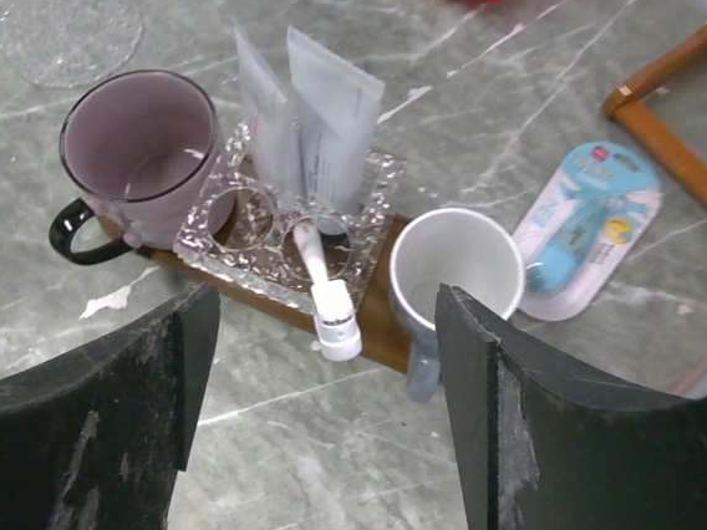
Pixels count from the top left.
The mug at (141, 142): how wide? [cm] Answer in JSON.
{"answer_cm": 8.2}
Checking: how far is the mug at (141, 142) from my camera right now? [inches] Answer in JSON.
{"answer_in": 14.4}
